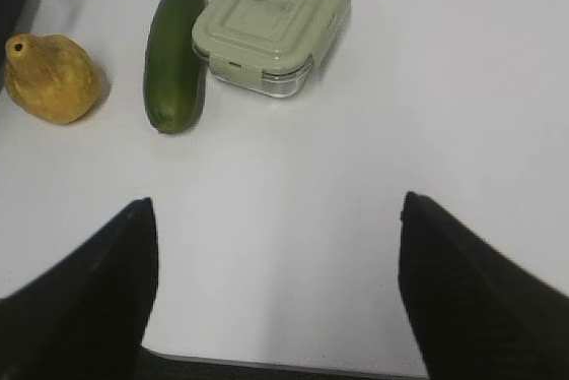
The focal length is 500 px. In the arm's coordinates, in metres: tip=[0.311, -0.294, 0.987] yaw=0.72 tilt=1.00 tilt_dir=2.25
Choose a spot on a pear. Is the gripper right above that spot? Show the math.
Pear: pixel (53, 80)
Spot straight below the gripper: (252, 370)
Offset right in the picture ≈ -0.156 m
Offset up in the picture ≈ 0.200 m
Picture right, in the arm's axes = (cos(yaw), sin(yaw)) = (cos(0.72), sin(0.72)) = (0.752, 0.659)
Picture up, in the arm's axes = (-sin(yaw), cos(yaw)) = (-0.659, 0.752)
Move = offset right * picture right + offset up * picture up = -0.156 * (0.752, 0.659) + 0.200 * (-0.659, 0.752) = (-0.249, 0.048) m
New position = tip + move = (0.311, -0.294) + (-0.249, 0.048) = (0.062, -0.246) m
Length of the move = sqrt((-0.249)^2 + 0.048^2) = 0.254 m
Lined up (within 0.02 m)? 0.254 >= 0.02, so no
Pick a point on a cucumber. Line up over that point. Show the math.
Cucumber: pixel (174, 72)
Spot straight below the gripper: (252, 370)
Offset right in the picture ≈ -0.066 m
Offset up in the picture ≈ 0.217 m
Picture right, in the arm's axes = (cos(yaw), sin(yaw)) = (cos(0.72), sin(0.72)) = (0.752, 0.659)
Picture up, in the arm's axes = (-sin(yaw), cos(yaw)) = (-0.659, 0.752)
Move = offset right * picture right + offset up * picture up = -0.066 * (0.752, 0.659) + 0.217 * (-0.659, 0.752) = (-0.193, 0.120) m
New position = tip + move = (0.311, -0.294) + (-0.193, 0.120) = (0.118, -0.174) m
Length of the move = sqrt((-0.193)^2 + 0.120^2) = 0.227 m
Lined up to begin with (within 0.02 m)? 0.227 >= 0.02, so no
